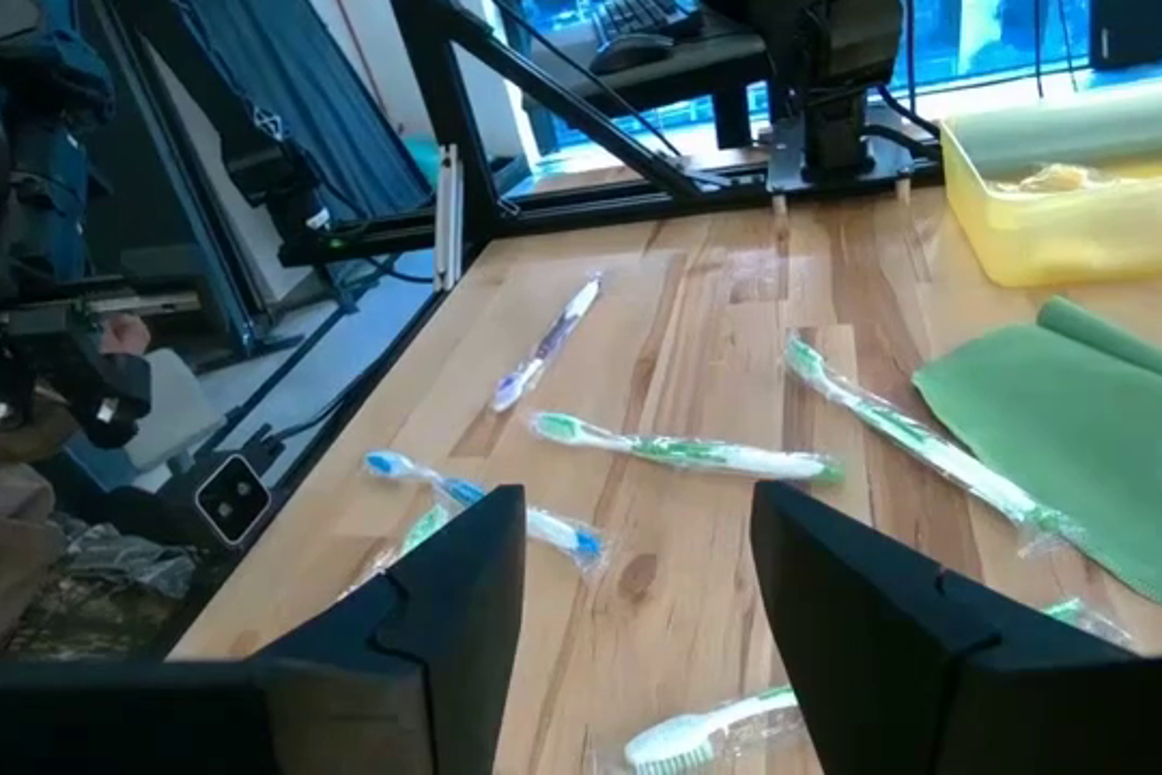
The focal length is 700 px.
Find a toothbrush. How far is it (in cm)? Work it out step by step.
Pixel: (715, 455)
Opposite edges: (535, 426), (841, 475)
Size in the image = sqrt((841 - 535)^2 + (475 - 426)^2) = 310 px
Physical size ≈ 18.7 cm
Distance from the camera = focal length * physical size / size in the image = 700 * 18.7 / 310 = 42.2 cm
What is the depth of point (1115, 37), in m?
2.723
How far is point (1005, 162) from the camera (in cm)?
57.0
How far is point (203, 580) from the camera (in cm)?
40.5
